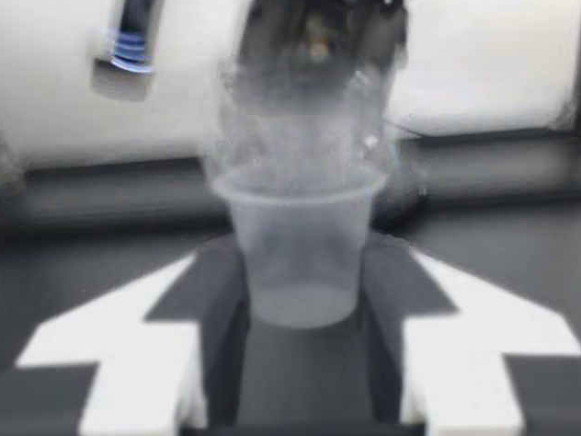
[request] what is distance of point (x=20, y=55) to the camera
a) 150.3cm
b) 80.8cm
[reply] b) 80.8cm
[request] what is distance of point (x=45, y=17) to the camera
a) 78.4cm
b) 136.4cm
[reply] a) 78.4cm
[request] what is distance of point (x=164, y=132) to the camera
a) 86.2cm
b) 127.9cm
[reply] a) 86.2cm
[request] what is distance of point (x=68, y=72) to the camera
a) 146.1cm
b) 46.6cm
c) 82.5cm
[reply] c) 82.5cm
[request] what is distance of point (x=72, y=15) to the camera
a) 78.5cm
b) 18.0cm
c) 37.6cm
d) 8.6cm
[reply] a) 78.5cm
